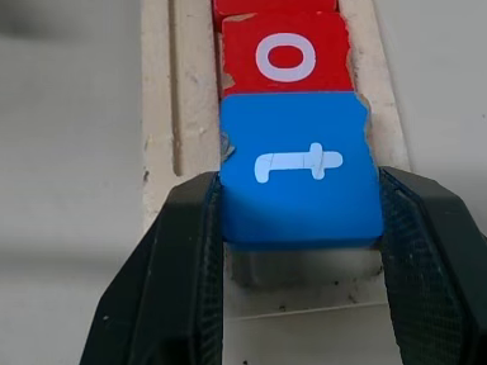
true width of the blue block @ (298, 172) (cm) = 2.9
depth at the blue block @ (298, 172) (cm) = 9.4
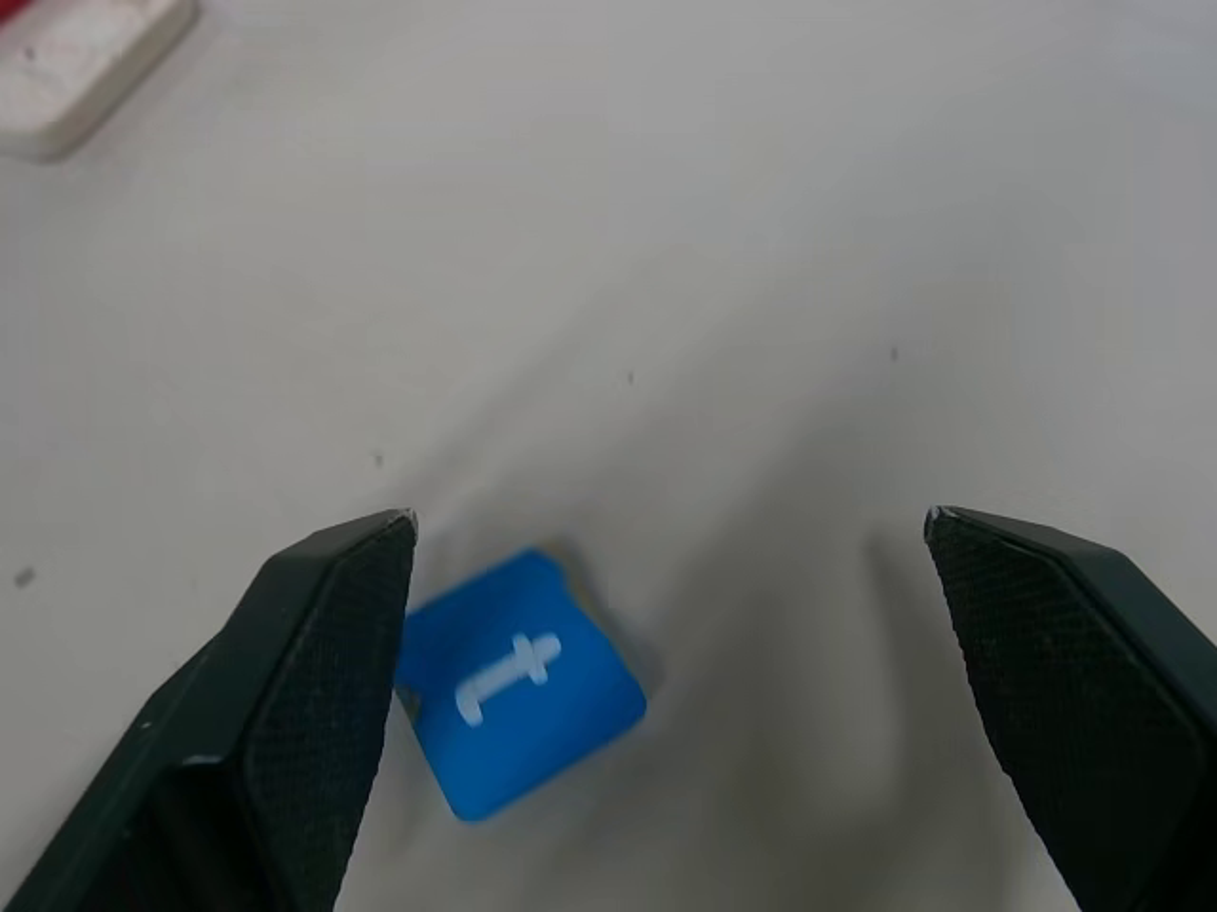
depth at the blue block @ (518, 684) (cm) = 10.5
